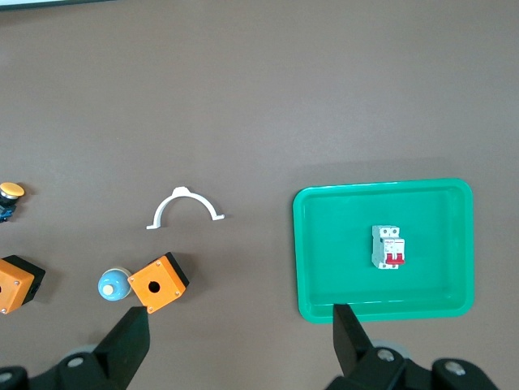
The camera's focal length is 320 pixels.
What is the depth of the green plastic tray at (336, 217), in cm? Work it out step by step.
Physical span ≈ 33.4 cm
Edge pixels: (296, 255), (472, 246)
Span in pixels = √((472 - 296)² + (255 - 246)²) = 176 px
Depth = focal length × physical span / span in pixels = 320 × 33.4 / 176 = 60.7 cm
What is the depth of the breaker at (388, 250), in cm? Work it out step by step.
Physical span ≈ 7.7 cm
Edge pixels: (388, 269), (389, 226)
Span in pixels = √((389 - 388)² + (269 - 226)²) = 43 px
Depth = focal length × physical span / span in pixels = 320 × 7.7 / 43 = 57.3 cm
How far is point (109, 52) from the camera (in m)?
0.601
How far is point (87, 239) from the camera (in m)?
0.631
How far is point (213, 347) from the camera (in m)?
0.642
